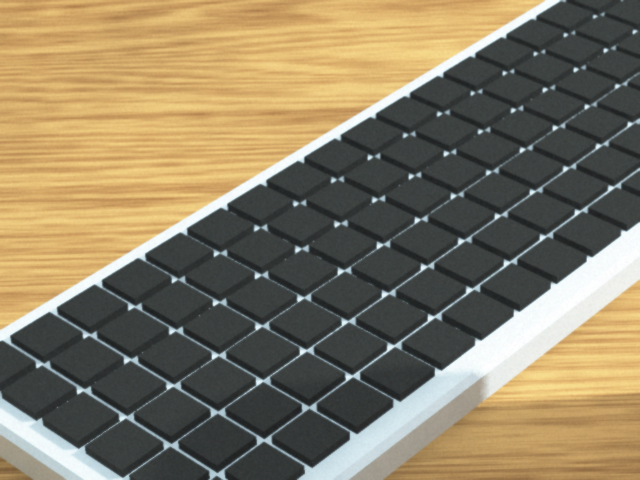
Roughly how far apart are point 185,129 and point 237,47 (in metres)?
0.064

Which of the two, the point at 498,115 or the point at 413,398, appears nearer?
the point at 413,398

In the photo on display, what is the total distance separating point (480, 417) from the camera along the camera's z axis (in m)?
0.570

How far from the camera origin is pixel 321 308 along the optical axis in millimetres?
590

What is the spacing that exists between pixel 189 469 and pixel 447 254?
127mm

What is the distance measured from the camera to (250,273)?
1.990 feet

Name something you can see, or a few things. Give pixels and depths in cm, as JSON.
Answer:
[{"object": "keyboard", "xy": [354, 277], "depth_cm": 60.3}]

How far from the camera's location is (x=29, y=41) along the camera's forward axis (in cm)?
77.3

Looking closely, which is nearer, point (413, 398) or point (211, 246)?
point (413, 398)

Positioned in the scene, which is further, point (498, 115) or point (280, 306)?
point (498, 115)

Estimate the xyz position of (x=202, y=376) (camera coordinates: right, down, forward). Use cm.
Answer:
(-3.5, 4.1, 56.5)

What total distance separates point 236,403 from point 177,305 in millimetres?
53

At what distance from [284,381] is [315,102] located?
0.189 metres

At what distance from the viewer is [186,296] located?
0.598 metres

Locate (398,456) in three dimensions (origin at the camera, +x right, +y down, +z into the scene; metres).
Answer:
(0.023, 0.063, 0.548)

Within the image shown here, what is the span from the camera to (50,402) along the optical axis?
21.95 inches

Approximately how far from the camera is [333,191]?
643 millimetres

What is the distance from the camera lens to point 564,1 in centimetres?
75.4
